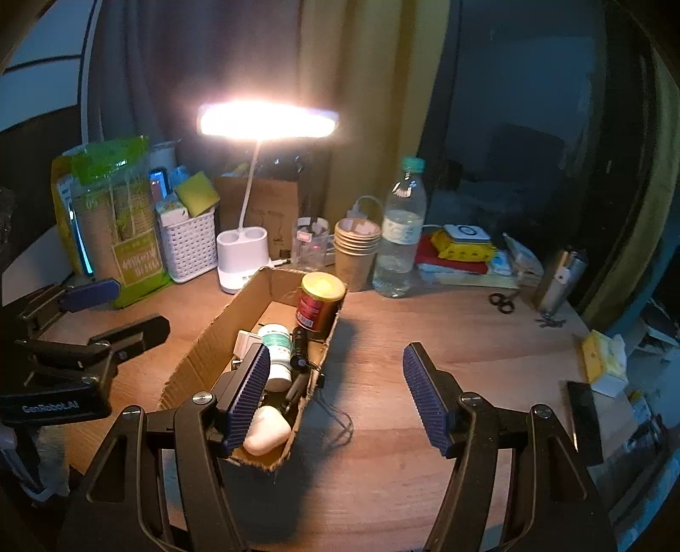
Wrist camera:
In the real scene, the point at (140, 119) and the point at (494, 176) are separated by 36 in, point to point.
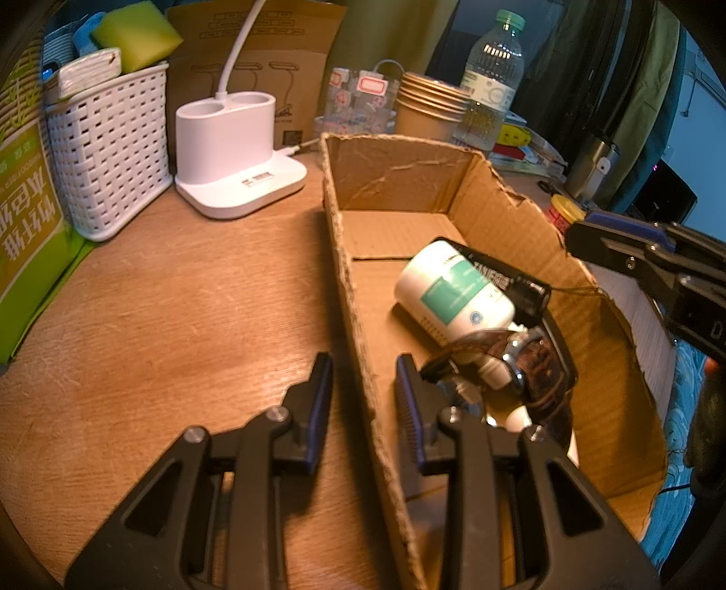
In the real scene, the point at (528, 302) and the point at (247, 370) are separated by 6 in, point to point.
